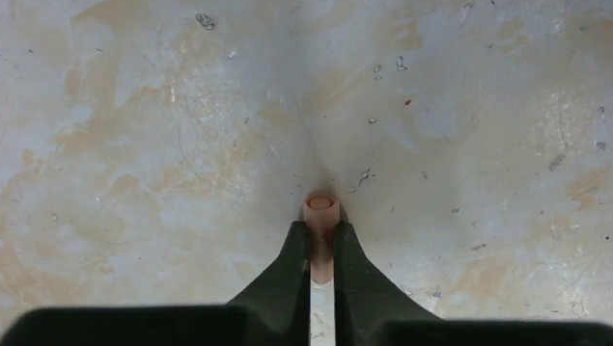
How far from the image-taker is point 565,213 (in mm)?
134

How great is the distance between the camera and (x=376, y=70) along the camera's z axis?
0.122 m

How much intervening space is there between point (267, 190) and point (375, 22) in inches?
2.58

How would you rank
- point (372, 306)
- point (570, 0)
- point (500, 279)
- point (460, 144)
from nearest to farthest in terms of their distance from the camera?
point (372, 306), point (570, 0), point (460, 144), point (500, 279)

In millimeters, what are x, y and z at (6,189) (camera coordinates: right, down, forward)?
(-115, 6, 163)

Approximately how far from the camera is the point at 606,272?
142 mm

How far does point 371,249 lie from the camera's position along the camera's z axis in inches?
5.99

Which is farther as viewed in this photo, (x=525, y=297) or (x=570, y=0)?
(x=525, y=297)

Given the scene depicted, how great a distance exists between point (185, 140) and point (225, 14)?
44 millimetres

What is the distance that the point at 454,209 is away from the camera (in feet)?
0.458

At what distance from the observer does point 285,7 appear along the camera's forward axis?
118mm

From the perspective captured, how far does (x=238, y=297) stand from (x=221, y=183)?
7.0 centimetres

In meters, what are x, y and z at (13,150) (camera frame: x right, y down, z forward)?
(-0.105, -0.008, 0.154)

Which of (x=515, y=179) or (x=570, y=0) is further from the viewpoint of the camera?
(x=515, y=179)

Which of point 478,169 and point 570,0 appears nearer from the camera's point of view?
point 570,0

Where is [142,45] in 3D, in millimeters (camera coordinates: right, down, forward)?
(-50, -39, 129)

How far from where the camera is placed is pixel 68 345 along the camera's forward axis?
3.3 centimetres

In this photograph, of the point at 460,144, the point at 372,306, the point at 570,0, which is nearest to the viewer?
the point at 372,306

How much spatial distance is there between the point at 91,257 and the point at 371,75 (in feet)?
0.442

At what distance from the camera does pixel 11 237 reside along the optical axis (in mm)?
175

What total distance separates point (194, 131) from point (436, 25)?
8.2 cm

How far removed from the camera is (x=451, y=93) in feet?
0.400

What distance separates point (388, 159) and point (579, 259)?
0.258 feet
